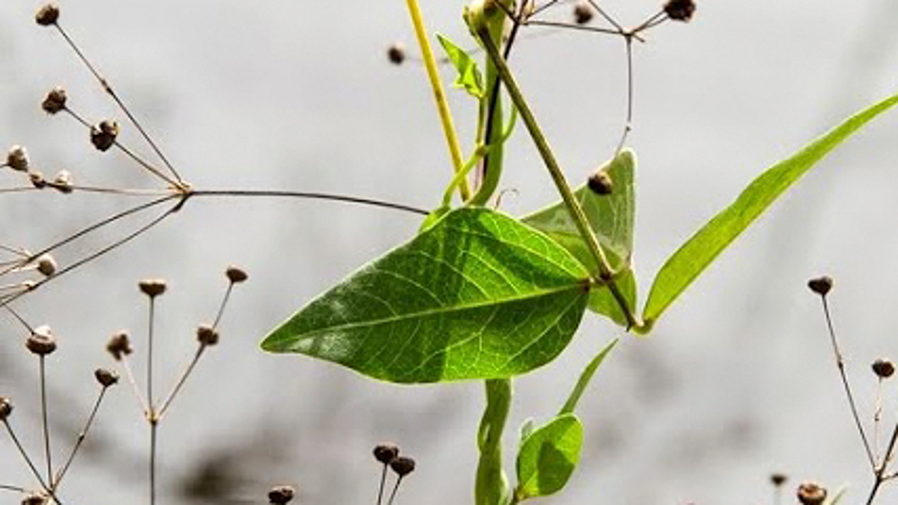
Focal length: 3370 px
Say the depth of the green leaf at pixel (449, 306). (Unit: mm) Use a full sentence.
The z-distance from the camera to the green leaf at pixel (449, 306) is 568mm.

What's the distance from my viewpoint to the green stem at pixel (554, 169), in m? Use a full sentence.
Seen from the camera, the green stem at pixel (554, 169) lies at a depth of 0.541m.

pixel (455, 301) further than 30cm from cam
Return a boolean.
true

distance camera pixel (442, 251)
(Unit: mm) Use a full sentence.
Looking through the camera, pixel (442, 251) is about 567mm away.

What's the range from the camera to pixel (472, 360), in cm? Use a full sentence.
The distance between the lens and pixel (472, 360) is 57.2cm.

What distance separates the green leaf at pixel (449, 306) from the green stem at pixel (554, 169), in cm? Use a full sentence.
The distance from the green leaf at pixel (449, 306) to the green stem at pixel (554, 169) is 3.9cm.

